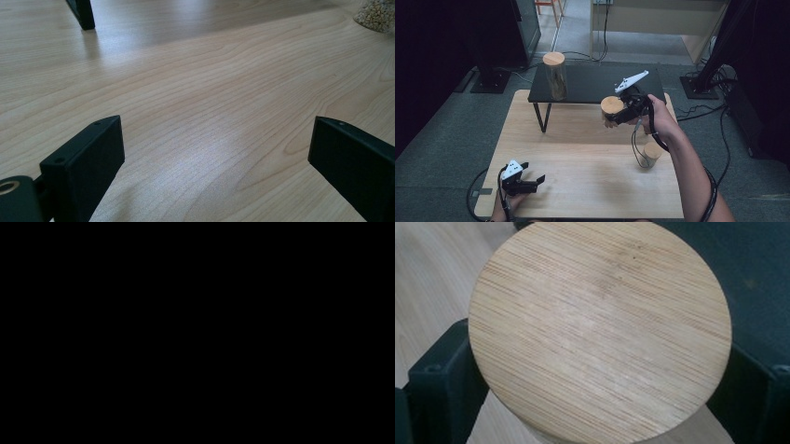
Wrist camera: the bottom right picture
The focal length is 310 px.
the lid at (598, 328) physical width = 6 centimetres
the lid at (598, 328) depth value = 8 centimetres
